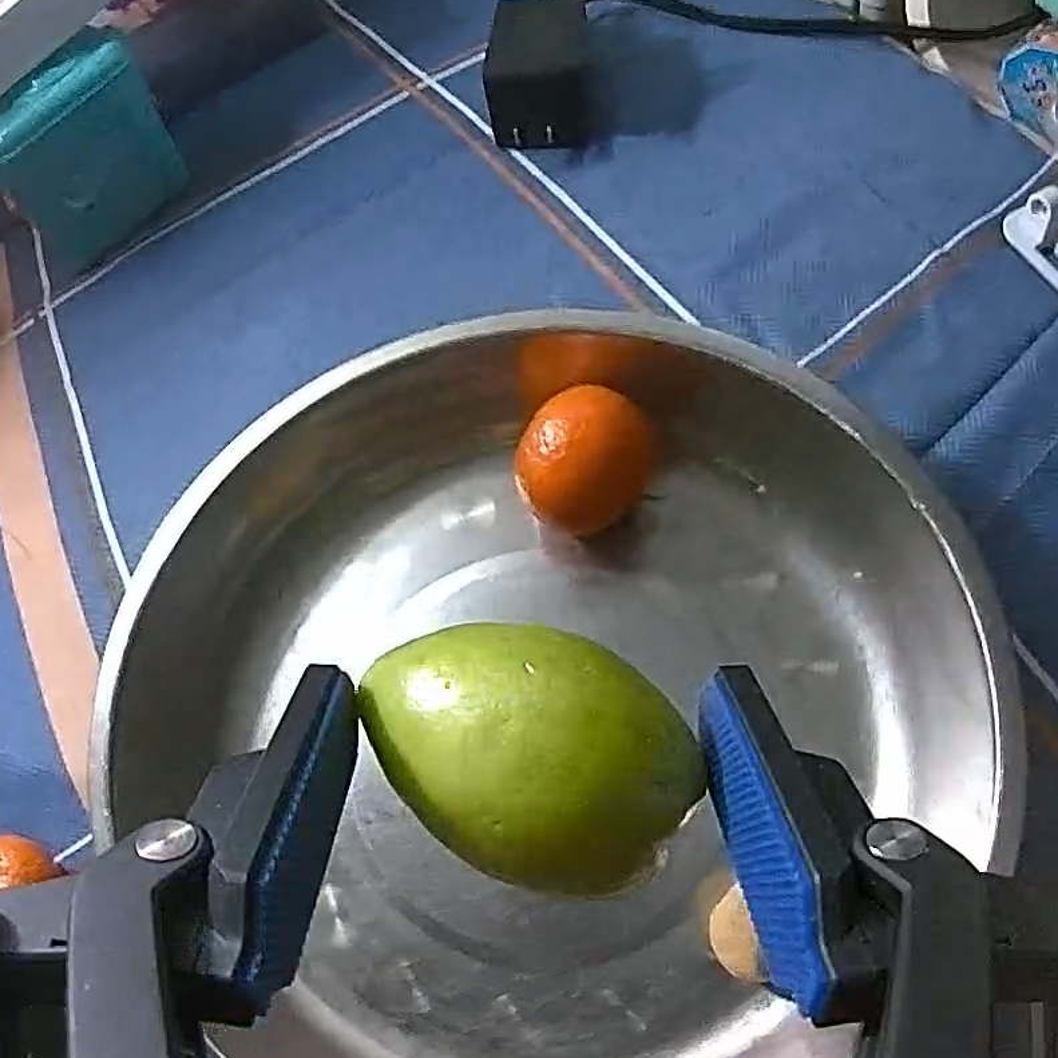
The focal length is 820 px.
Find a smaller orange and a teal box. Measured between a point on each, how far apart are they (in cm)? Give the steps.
Smaller orange: pixel (587, 451), depth ≈ 20.7 cm
Teal box: pixel (82, 149), depth ≈ 29.0 cm
Difference across the image ≈ 24.0 cm
Depth difference = 29.0 - 20.7 = 8.3 cm
Total distance = √(difference across the image² + depth difference²) = √(24.0² + 8.3²) = 25.4 cm
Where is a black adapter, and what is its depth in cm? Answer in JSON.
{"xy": [535, 46], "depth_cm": 29.0}
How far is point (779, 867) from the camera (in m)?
0.079
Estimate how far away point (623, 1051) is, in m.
0.166
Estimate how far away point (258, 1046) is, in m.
0.159
